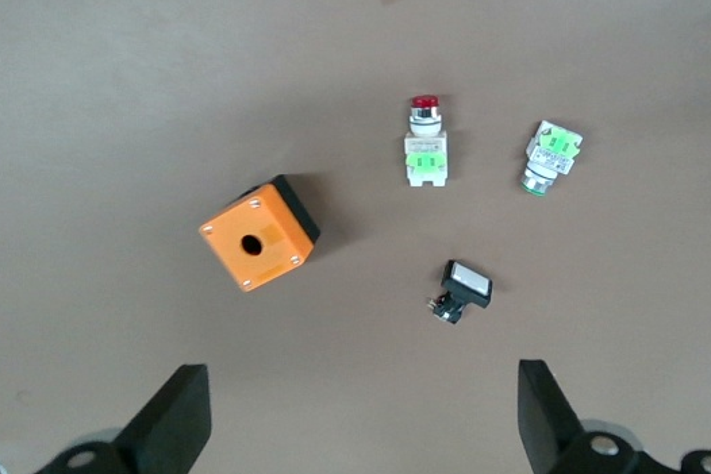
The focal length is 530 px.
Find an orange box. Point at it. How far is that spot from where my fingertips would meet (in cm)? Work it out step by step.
Where the fingertips would meet: at (367, 373), depth ≈ 16.4 cm
Orange box: at (265, 234), depth ≈ 47.6 cm
Forward = object depth − fingertip depth = 47.6 − 16.4 = 31.2 cm
Right of the fingertips ≈ -11.2 cm
Down from the fingertips ≈ -0.9 cm
Distance = √(forward² + right² + down²) = √(31.2² + (-11.2)² + (-0.9)²) = 33.2 cm
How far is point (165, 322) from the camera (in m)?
0.60
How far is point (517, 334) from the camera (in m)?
0.55
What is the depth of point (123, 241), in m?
0.57
